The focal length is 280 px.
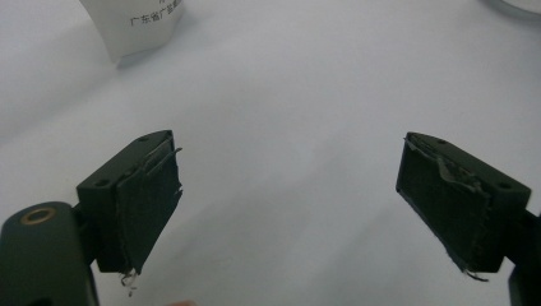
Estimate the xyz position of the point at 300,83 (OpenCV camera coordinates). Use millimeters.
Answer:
(19, -44, 177)

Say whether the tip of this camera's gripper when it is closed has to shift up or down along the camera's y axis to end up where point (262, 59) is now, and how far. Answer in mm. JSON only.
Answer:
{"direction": "up", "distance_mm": 65}

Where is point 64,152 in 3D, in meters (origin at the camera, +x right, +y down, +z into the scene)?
(-0.107, 0.000, 0.143)

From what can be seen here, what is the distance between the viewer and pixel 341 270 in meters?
0.123

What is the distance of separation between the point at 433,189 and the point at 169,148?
0.278ft

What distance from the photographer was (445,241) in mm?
79

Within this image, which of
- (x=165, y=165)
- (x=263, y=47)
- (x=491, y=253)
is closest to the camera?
(x=491, y=253)

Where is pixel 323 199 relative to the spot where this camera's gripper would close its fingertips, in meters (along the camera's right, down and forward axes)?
(0.017, 0.021, 0.028)

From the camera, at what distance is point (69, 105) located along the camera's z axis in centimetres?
15.8

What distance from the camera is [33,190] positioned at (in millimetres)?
132

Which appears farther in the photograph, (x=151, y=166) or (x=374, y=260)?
(x=374, y=260)

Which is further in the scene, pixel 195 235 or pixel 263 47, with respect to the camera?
pixel 263 47

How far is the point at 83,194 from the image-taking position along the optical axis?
0.217 ft

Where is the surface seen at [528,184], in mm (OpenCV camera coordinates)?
(142, 17, 151)

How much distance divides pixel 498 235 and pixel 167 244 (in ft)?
0.388

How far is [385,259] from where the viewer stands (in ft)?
0.415

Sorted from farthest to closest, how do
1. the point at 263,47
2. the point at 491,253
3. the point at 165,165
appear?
1. the point at 263,47
2. the point at 165,165
3. the point at 491,253

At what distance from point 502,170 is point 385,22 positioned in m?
0.133

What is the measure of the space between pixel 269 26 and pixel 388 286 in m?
0.180

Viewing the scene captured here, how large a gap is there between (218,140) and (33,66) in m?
0.129

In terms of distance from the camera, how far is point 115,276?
115 mm

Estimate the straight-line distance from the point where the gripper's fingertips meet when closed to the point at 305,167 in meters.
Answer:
0.037

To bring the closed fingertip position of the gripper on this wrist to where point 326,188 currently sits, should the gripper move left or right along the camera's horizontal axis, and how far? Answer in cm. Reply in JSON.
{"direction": "right", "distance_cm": 1.9}

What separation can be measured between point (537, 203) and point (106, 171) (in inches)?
7.86

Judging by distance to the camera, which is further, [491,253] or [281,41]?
[281,41]

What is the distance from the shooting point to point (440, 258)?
0.421 ft

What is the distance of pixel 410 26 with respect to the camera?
0.214m
